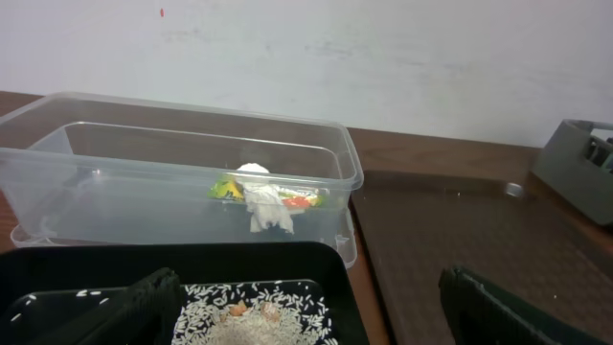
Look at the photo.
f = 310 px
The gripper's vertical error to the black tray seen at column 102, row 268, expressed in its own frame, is 10.3 cm down.
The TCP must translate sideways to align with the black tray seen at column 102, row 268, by 16.3 cm left.
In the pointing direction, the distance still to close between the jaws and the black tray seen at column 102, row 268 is 11.5 cm.
